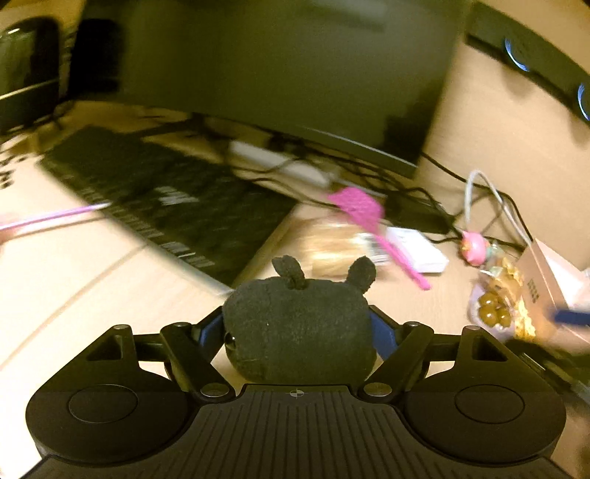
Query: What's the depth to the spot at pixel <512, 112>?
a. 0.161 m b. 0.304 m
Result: b
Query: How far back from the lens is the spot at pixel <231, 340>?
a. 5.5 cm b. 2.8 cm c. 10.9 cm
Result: c
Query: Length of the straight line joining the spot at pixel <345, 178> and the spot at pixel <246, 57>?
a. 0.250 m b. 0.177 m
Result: a
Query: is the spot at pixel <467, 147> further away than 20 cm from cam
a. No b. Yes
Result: b
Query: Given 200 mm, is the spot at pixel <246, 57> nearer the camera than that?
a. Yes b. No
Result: b
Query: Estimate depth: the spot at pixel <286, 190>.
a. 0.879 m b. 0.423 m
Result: b
